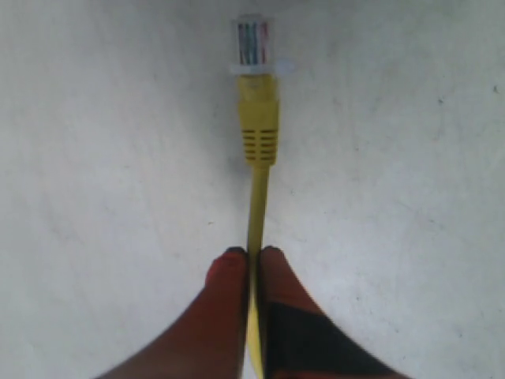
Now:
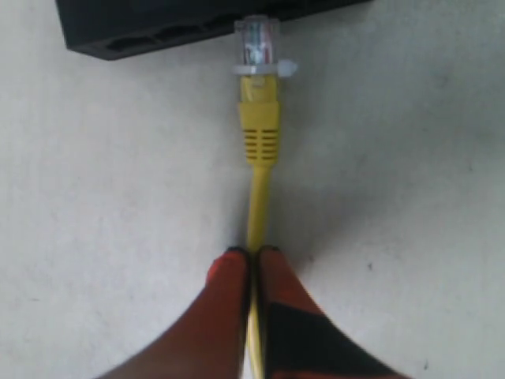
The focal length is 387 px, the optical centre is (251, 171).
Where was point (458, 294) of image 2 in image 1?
out of view
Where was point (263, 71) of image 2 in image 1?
moved
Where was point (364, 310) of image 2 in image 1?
[501, 129]
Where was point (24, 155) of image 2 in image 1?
[166, 102]
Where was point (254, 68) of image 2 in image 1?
moved
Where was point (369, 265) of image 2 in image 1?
[496, 88]
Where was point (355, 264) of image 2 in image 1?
[483, 91]
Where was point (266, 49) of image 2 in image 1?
moved
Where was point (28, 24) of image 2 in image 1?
out of view
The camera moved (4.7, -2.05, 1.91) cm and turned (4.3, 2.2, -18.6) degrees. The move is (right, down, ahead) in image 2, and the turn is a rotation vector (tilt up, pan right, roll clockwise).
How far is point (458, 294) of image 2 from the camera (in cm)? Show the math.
In image 1: out of view, so can't triangulate
Depth ≈ 12.1 cm
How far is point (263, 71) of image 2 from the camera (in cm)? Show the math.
In image 1: it moved, so can't triangulate
Depth ≈ 10.3 cm
